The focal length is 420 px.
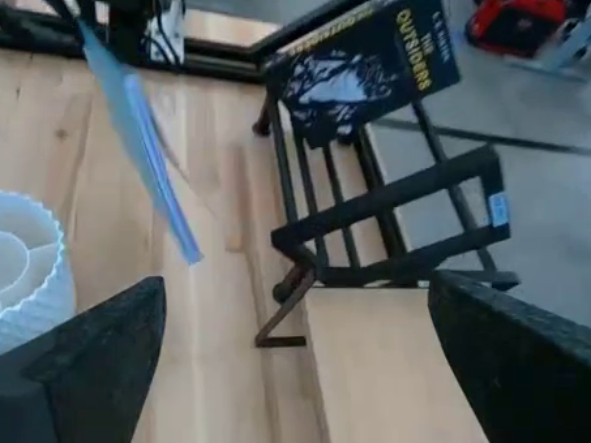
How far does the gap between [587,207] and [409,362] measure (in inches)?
104.05

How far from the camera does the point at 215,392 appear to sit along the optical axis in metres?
0.424

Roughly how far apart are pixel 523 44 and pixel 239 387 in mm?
3419

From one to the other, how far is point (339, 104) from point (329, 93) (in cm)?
2.2

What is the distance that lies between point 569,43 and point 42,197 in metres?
3.619

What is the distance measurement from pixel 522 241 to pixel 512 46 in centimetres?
167.3

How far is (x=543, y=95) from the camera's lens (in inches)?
120.22

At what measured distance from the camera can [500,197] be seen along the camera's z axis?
1.232 ft

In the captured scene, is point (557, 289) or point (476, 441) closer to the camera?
point (476, 441)

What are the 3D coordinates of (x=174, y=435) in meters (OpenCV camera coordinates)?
(-0.115, 0.204, 0.389)

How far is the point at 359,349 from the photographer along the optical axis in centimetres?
33.8

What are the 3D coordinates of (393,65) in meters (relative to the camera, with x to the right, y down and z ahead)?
(0.118, -0.190, 0.526)

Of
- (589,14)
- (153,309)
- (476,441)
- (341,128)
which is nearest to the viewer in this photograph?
(153,309)

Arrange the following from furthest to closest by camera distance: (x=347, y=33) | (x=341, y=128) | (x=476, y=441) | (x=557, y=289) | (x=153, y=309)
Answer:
(x=557, y=289)
(x=341, y=128)
(x=347, y=33)
(x=476, y=441)
(x=153, y=309)

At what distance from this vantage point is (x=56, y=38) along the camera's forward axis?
58.6 cm

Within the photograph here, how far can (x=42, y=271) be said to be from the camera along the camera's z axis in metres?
0.330

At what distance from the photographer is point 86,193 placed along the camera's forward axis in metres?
0.495

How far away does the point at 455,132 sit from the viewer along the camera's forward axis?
2.470 metres

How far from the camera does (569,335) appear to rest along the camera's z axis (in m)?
0.076

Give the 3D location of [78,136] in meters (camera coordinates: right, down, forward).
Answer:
(-0.286, -0.113, 0.536)

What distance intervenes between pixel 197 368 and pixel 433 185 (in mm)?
291

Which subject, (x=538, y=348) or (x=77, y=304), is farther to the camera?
(x=77, y=304)
